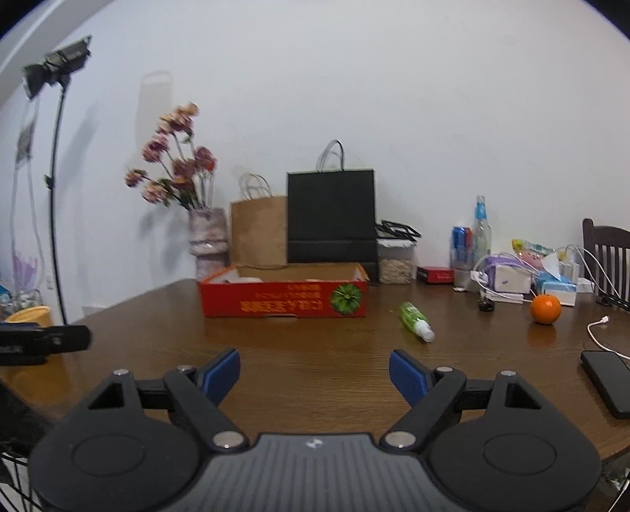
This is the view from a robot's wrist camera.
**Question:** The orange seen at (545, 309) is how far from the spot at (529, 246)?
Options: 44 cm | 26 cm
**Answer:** 44 cm

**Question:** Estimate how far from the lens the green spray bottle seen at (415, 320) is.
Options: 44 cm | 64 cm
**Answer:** 44 cm

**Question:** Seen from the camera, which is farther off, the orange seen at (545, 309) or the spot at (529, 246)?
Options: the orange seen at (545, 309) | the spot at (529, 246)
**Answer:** the spot at (529, 246)

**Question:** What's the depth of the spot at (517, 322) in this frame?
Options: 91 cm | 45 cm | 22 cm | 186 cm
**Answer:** 45 cm

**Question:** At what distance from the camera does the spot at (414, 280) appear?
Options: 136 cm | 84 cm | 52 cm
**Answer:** 84 cm

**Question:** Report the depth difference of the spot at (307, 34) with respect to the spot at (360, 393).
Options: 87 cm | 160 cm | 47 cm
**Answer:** 47 cm

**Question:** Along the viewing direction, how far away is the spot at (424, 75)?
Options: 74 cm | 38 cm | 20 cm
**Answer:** 74 cm

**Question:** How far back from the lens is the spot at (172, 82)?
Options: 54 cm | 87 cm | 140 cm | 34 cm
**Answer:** 87 cm

